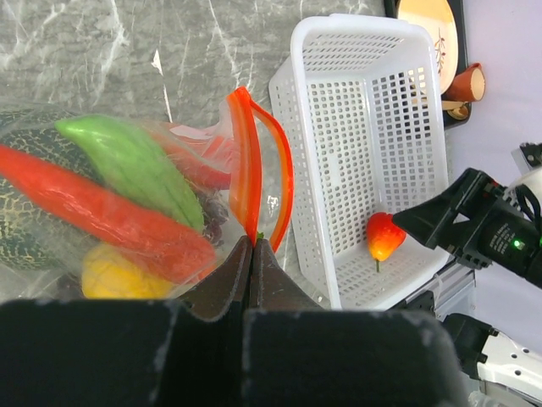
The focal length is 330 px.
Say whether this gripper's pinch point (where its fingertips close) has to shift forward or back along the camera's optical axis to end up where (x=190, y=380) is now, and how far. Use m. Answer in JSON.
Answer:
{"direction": "back", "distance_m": 0.103}

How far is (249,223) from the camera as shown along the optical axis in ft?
0.476

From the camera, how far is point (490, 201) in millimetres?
363

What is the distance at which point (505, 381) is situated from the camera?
460 mm

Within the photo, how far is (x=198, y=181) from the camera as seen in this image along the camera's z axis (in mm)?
251

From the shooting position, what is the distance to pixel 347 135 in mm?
513

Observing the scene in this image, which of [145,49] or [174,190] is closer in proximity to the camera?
[174,190]

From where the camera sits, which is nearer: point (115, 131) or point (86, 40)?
point (115, 131)

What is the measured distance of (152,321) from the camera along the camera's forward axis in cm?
3.3

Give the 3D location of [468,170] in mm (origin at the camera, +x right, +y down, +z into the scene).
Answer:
(222, -39, 367)

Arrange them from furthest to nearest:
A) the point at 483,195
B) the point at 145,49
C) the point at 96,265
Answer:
1. the point at 483,195
2. the point at 145,49
3. the point at 96,265

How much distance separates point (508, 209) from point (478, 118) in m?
0.429

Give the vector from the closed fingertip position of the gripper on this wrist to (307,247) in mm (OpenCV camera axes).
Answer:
(55, 35, 278)

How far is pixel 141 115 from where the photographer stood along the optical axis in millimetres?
344

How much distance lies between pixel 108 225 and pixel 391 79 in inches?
18.02

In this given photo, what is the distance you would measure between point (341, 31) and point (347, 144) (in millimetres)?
185

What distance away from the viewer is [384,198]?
557 millimetres

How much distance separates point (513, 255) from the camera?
344 millimetres

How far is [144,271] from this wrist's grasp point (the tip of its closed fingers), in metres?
0.116

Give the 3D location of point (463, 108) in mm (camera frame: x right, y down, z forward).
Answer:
(407, -203, 690)

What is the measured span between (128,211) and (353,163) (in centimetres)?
38.4

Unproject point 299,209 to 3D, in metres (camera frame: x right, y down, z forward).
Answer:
(0.037, 0.005, 0.422)

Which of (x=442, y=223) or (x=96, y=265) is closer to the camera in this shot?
(x=96, y=265)

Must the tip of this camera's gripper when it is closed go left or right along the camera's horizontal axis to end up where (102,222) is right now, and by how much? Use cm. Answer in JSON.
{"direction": "left", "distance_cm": 10.5}

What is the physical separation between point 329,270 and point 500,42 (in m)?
0.610

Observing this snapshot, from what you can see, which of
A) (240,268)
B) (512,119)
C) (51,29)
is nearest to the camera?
(240,268)

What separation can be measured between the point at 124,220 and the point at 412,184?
1.456ft
